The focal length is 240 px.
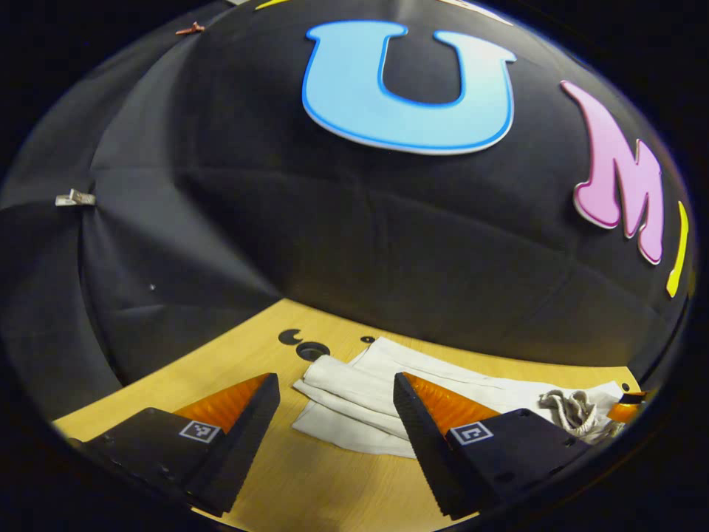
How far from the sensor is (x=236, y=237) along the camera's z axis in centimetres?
42.4

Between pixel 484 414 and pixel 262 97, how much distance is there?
482mm

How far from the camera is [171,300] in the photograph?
42.7 centimetres

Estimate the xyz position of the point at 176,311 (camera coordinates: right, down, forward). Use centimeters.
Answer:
(-41.8, 12.1, 43.5)

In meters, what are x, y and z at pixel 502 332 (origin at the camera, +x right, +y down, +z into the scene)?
(0.268, 0.133, 0.349)

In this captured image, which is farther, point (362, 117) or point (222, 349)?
point (222, 349)

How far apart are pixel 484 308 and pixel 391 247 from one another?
7.56 inches

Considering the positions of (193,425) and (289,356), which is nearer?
(193,425)

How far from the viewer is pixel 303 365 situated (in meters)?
0.323

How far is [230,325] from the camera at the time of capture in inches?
18.94

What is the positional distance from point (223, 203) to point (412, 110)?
1.199 ft

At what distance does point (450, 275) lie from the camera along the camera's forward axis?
335 mm

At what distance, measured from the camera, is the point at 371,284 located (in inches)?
15.47

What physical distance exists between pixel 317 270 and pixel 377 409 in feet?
0.905

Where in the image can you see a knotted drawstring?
[569,410]

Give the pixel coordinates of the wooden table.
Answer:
(326, 488)

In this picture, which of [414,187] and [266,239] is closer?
[414,187]

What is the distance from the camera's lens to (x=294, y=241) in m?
0.394

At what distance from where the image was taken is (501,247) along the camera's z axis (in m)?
0.283
